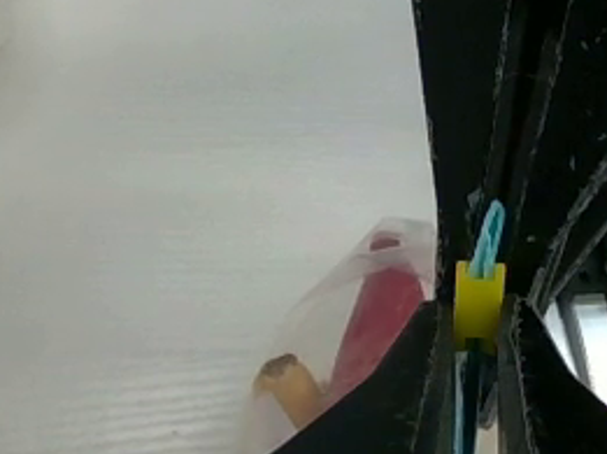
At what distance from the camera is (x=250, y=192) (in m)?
0.46

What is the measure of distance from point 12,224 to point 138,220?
0.05 metres

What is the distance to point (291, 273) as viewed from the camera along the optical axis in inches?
17.52

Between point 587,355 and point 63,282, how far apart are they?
252mm

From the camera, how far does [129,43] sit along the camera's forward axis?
49.4 centimetres

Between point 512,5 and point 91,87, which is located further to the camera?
point 91,87

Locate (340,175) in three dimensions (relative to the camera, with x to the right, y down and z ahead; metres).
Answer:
(0.020, -0.027, 0.477)

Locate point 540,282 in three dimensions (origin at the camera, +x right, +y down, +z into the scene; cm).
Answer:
(4.0, 1.0, 15.1)

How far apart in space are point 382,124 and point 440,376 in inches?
15.65

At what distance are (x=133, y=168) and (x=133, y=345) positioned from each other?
9.1cm

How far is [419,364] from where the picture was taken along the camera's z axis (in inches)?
4.43

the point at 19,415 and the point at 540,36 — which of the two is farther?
the point at 19,415

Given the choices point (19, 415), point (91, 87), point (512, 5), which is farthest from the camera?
point (91, 87)

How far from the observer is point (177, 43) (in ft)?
1.64

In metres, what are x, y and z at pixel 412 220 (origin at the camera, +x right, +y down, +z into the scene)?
(0.057, -0.004, 0.466)

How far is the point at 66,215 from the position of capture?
44.0 centimetres

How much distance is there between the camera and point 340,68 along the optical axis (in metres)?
0.51

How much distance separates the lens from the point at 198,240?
445mm

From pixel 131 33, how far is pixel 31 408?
20.4cm

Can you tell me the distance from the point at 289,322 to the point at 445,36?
0.31 metres

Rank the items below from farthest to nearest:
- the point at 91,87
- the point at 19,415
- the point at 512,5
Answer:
the point at 91,87
the point at 19,415
the point at 512,5

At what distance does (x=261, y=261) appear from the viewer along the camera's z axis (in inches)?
17.53
